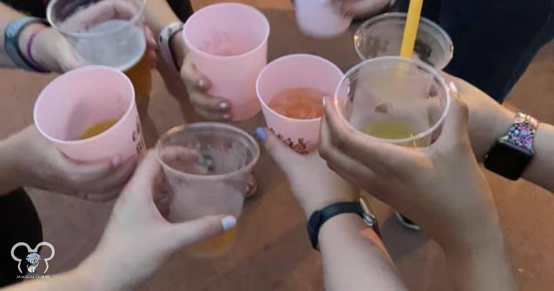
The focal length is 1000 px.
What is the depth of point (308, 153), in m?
0.893
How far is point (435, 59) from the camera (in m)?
0.939
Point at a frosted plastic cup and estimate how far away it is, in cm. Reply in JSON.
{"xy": [206, 176], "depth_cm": 88.1}
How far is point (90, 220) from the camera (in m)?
1.201
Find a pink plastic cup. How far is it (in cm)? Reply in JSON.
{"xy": [90, 110], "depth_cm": 89.3}
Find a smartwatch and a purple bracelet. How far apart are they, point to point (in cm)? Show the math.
Smartwatch: pixel (340, 210), depth ≈ 88.3 cm
Purple bracelet: pixel (30, 55), depth ≈ 98.8 cm
Gap across the image ≈ 33.1 cm
Depth gap = 98.8 - 88.3 = 10.5 cm
Distance = √(gap across the image² + depth gap²) = √(33.1² + 10.5²) = 34.7 cm
